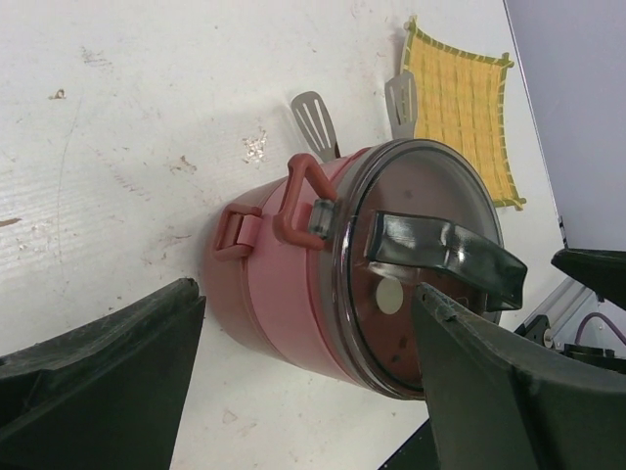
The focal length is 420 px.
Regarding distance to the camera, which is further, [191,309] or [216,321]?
[216,321]

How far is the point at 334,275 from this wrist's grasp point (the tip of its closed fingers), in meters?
0.05

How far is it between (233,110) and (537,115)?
0.61 metres

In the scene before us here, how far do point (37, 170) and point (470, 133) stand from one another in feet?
1.62

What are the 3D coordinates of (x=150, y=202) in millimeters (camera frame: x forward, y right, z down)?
(322, -123, -25)

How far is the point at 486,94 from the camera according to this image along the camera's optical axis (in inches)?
23.20

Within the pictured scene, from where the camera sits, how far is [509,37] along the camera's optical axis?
65.3cm

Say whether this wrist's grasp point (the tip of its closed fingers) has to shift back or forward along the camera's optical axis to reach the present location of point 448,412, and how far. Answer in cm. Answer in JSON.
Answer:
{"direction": "back", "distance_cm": 4.5}

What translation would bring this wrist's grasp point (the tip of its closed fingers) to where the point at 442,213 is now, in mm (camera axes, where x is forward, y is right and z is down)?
(93, 78, -31)

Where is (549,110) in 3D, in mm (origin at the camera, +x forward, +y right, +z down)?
(724, 409, -216)

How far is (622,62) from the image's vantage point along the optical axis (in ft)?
2.05

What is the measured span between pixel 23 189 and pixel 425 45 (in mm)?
446

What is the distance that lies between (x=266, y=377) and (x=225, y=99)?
24.3 cm

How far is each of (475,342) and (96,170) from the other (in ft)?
0.96

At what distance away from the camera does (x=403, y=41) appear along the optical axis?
1.664 feet

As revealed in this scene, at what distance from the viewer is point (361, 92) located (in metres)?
0.46

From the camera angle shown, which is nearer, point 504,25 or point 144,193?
point 144,193

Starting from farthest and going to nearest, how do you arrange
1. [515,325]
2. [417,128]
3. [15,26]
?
[515,325] → [417,128] → [15,26]

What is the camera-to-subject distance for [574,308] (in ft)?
2.35

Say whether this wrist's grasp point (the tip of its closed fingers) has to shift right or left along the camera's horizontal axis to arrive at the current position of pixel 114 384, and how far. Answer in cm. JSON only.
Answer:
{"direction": "left", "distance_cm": 3.8}

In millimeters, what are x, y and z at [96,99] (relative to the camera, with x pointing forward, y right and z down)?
(306, -156, -98)

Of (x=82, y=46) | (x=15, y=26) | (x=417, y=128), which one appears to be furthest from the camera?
(x=417, y=128)

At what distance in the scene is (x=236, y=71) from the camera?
37.4 cm

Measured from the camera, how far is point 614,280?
0.25m

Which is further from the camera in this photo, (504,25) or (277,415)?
(504,25)

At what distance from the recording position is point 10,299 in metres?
0.27

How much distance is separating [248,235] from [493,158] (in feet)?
1.52
